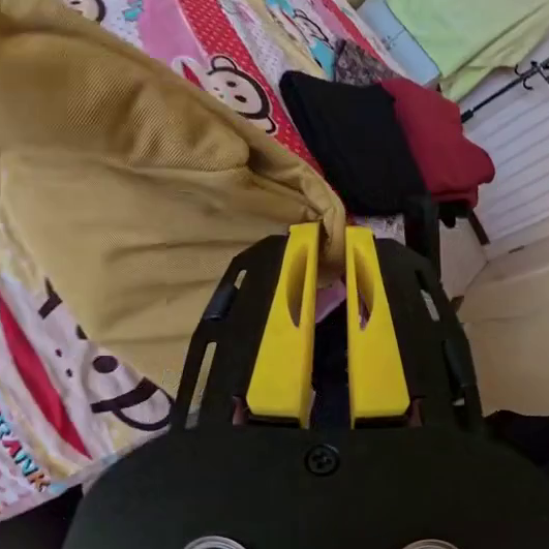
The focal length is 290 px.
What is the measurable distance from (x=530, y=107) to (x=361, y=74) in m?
1.84

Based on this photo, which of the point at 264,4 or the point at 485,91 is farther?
the point at 485,91

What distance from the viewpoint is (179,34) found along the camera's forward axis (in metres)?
0.44

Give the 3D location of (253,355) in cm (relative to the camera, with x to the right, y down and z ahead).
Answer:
(-0.6, 2.2, 7.8)

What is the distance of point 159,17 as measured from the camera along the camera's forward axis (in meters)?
0.42

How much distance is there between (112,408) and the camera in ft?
0.82

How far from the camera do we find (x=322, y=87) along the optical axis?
1.665 ft

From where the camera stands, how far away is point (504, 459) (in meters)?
0.04

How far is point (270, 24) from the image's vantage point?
0.58 m

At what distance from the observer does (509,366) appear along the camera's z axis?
32.35 inches

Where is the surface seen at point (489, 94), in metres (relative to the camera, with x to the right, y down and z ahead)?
(1.516, -1.290, 1.447)

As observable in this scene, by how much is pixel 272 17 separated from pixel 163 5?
32.4 cm

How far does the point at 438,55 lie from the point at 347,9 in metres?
0.96

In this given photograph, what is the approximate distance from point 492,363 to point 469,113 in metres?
1.80

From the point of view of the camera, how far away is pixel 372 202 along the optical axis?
18.99 inches

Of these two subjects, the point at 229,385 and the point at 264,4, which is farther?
the point at 264,4

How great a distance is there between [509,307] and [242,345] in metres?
1.59

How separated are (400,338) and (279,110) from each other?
53.6 centimetres

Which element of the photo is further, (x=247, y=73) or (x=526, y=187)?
(x=526, y=187)

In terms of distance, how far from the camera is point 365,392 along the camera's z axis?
0.07 metres

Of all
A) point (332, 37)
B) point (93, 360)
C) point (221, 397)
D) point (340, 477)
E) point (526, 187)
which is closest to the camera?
point (340, 477)

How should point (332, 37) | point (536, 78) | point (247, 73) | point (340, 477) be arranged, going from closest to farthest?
1. point (340, 477)
2. point (247, 73)
3. point (332, 37)
4. point (536, 78)

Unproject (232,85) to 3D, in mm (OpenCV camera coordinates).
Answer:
(-91, -335, 461)
